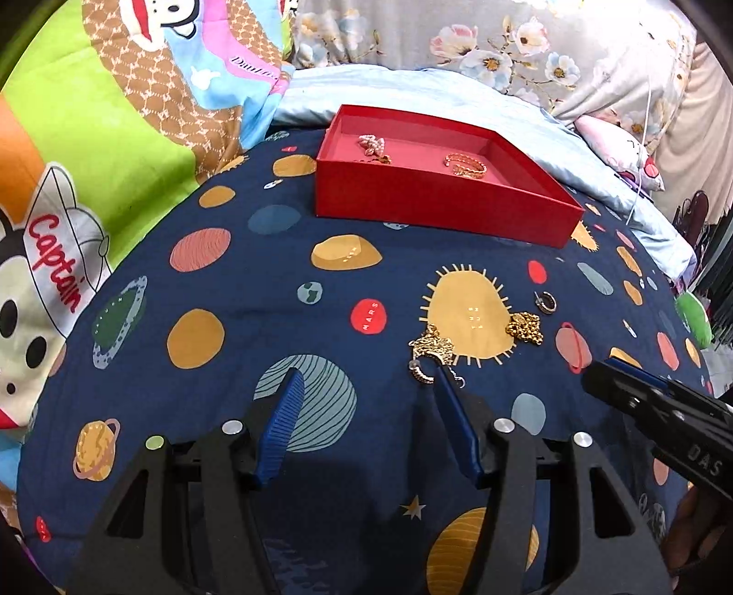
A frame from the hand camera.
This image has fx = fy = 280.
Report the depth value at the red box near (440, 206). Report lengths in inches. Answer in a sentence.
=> The red box near (440, 206) lies at roughly 8 inches from the camera.
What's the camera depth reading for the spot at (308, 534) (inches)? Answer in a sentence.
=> Looking through the camera, the spot at (308, 534) is about 3 inches away.
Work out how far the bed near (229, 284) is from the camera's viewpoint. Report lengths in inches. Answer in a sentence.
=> From the lens, the bed near (229, 284) is about 6 inches away.
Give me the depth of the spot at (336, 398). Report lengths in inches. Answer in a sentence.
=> The distance between the camera and the spot at (336, 398) comes out to 5 inches.
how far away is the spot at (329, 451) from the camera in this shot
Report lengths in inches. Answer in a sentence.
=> Relative to the camera, the spot at (329, 451) sits at a depth of 4 inches.
